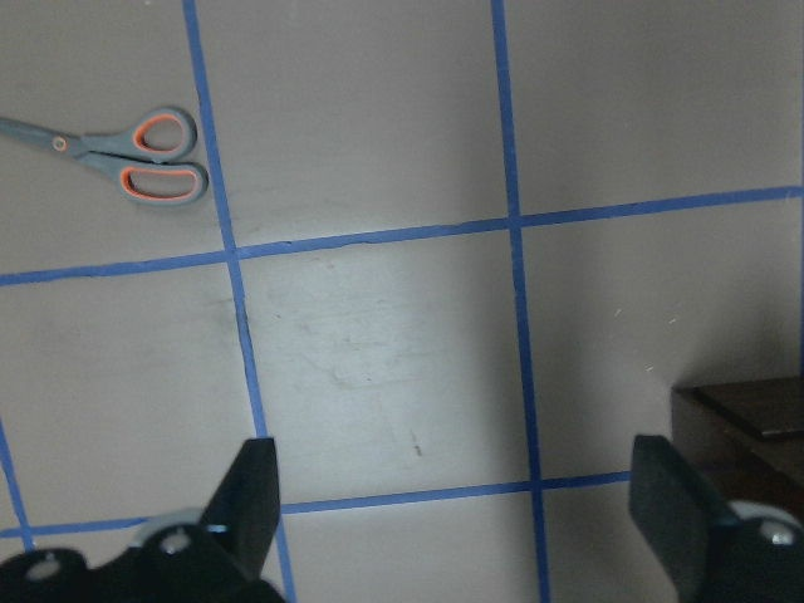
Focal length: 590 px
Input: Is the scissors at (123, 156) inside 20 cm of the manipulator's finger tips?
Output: no
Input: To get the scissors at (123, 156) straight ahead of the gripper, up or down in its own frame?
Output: up
